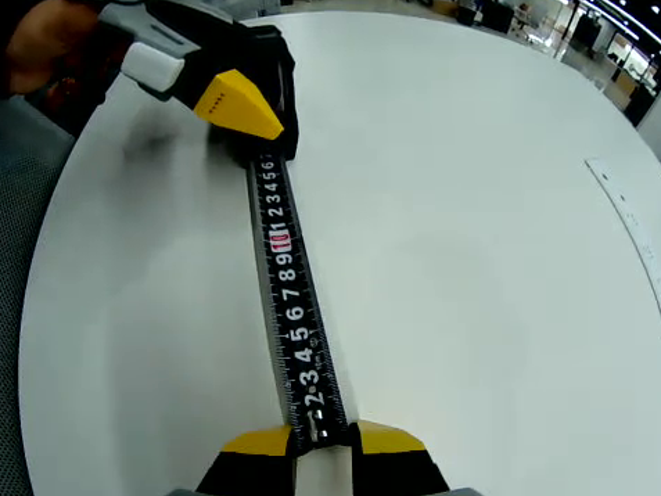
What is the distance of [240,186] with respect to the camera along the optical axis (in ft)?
0.606

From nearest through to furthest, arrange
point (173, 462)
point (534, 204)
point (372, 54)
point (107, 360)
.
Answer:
point (173, 462) → point (107, 360) → point (534, 204) → point (372, 54)

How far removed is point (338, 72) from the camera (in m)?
0.273

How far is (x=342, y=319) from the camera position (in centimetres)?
14.4

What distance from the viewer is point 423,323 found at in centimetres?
14.5

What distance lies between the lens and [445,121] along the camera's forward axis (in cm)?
23.9

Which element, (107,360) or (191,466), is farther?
(107,360)

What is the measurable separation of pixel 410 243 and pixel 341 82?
0.624 ft

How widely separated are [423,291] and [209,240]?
12.5 centimetres

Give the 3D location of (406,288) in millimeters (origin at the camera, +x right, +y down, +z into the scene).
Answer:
(41, 21, 154)

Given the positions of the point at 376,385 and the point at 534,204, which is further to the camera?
the point at 534,204

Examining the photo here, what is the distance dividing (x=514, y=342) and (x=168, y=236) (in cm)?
22.0

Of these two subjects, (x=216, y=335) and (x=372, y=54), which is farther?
(x=372, y=54)

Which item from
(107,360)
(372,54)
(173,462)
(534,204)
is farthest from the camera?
(372,54)

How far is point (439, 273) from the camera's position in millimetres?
160

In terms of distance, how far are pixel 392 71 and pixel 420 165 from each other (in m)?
0.162

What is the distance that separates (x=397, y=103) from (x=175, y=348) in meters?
0.261

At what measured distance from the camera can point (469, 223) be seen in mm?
180

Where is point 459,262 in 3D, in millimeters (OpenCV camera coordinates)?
(77, 7, 164)

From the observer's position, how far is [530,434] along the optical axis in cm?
11.3

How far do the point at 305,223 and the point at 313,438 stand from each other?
0.378ft

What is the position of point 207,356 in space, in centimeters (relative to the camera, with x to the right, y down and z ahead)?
(-6.1, 5.3, 13.0)

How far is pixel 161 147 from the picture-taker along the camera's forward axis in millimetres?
209
